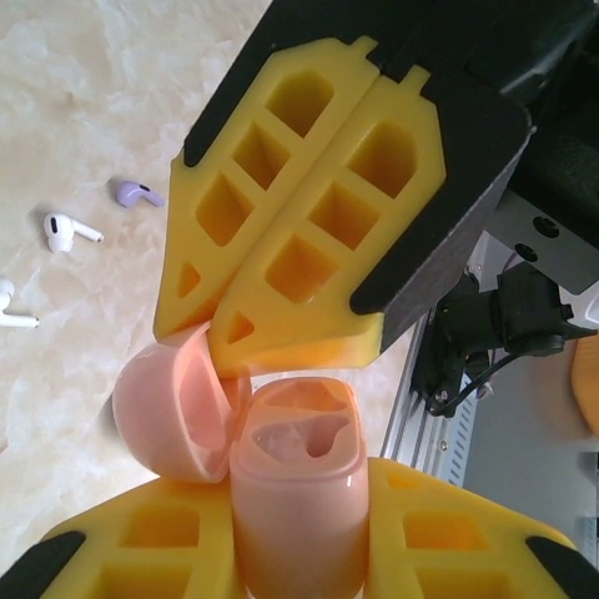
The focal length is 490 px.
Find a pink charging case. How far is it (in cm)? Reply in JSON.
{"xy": [300, 456], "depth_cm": 7.3}
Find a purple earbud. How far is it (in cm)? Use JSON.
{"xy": [130, 190], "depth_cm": 30.6}
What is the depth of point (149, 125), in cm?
33.9
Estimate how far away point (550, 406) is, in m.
0.719
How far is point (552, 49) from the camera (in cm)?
7.4
